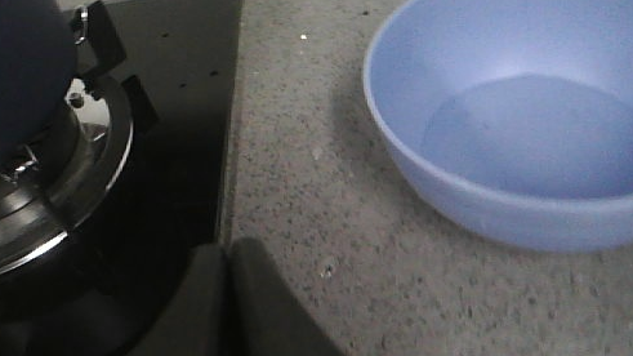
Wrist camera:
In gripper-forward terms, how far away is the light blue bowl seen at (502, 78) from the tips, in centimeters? 22.8 centimeters along the approach axis.
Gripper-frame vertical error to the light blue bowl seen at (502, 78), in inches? Move the gripper 1.2 inches down.
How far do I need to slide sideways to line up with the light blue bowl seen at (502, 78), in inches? About 5.8 inches right, I think.
